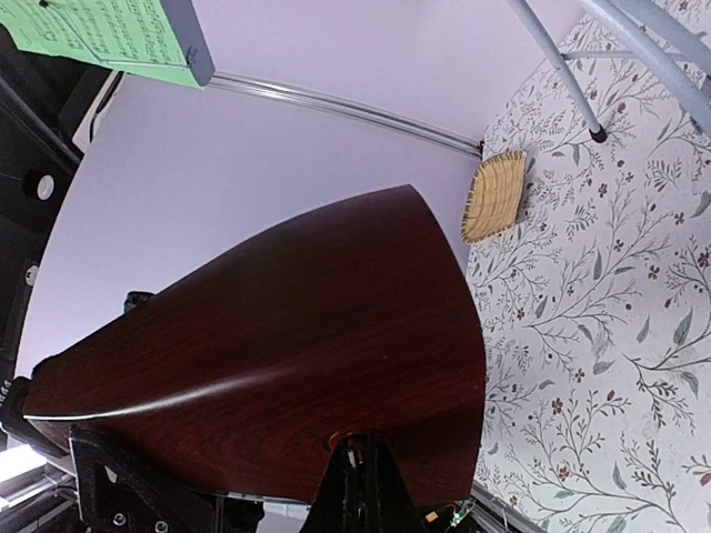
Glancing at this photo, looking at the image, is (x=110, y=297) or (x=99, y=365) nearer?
(x=99, y=365)

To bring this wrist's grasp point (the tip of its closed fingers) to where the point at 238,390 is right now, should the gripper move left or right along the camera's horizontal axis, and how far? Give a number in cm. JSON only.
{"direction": "left", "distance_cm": 3.1}

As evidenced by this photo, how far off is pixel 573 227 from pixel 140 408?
18.57 inches

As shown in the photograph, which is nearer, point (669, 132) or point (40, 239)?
point (669, 132)

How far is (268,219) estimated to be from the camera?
780 millimetres

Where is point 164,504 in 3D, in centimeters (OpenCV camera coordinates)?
(-7.5, 9.5, 11.5)

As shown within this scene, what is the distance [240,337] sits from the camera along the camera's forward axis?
9.4 centimetres

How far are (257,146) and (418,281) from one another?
2.654 feet

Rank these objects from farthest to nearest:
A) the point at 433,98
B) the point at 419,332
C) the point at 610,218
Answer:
the point at 433,98
the point at 610,218
the point at 419,332

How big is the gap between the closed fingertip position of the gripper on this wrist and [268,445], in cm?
2.8

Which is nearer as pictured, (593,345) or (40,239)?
(593,345)

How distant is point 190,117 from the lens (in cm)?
80.1

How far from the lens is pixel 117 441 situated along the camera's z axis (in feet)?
0.339

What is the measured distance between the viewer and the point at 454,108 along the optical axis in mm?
783

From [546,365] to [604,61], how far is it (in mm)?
406

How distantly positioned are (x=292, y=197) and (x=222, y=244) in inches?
7.11

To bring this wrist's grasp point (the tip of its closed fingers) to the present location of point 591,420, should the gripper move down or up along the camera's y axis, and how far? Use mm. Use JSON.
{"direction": "down", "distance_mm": 99}

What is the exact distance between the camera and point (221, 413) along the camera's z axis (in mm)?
93

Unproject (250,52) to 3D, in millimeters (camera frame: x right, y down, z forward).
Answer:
(-240, -476, 742)

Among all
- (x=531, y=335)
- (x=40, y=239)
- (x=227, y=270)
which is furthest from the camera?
(x=40, y=239)

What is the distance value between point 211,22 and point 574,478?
96.8cm

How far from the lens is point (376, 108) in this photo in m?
0.852

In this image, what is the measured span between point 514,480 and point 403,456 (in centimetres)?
38.8

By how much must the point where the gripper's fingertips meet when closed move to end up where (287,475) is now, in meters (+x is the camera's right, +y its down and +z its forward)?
(-0.025, 0.018, 0.018)

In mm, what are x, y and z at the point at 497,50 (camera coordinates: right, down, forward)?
(257, -391, 587)

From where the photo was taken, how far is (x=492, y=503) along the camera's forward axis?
15.78 inches

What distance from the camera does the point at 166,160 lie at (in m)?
0.769
